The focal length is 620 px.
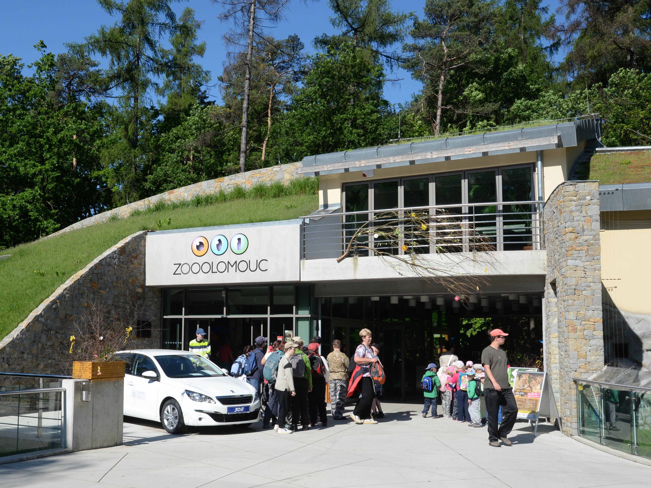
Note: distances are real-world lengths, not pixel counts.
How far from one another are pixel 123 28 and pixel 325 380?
31.3 meters

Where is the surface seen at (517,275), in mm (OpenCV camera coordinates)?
(4291, 700, 13875)

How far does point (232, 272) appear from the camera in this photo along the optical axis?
16.4 metres

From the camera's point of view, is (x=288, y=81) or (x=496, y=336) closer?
(x=496, y=336)

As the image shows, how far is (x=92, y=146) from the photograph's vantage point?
121 feet

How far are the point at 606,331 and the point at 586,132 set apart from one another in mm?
5573

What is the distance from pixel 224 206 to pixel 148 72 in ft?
56.5

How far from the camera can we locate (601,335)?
10.9m

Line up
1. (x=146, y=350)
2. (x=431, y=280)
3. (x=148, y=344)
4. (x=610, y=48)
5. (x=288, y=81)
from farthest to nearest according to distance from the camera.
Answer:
1. (x=288, y=81)
2. (x=610, y=48)
3. (x=148, y=344)
4. (x=431, y=280)
5. (x=146, y=350)

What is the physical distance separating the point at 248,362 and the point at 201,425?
7.09ft

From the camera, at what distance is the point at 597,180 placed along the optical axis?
1159 centimetres

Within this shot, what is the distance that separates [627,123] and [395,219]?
61.1ft

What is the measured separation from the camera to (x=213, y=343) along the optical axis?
17.3 meters

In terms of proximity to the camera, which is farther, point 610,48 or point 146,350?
point 610,48

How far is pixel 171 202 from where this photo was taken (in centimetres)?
2738

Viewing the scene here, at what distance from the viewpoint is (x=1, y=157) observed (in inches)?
1283

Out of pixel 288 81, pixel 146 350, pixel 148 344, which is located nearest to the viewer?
pixel 146 350

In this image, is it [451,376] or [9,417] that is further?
[451,376]

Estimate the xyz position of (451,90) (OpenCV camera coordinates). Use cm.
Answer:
(764, -931, 3781)

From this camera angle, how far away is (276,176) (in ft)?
89.9

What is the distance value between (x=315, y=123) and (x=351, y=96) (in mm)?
2634

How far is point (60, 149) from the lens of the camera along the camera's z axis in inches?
1355

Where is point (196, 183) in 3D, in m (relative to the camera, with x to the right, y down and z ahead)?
(-5.87, -2.73, 28.23)
